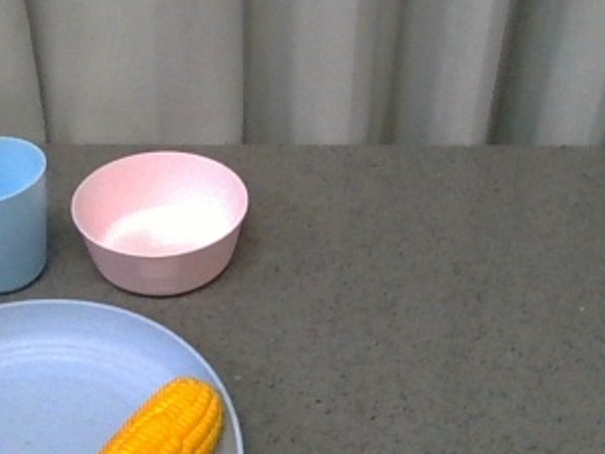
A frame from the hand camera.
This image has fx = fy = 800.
* **the bowl at pixel 157,217 grasp width (centimeters):** 11.5
* **camera range to the bowl at pixel 157,217 (centimeters):** 60.5
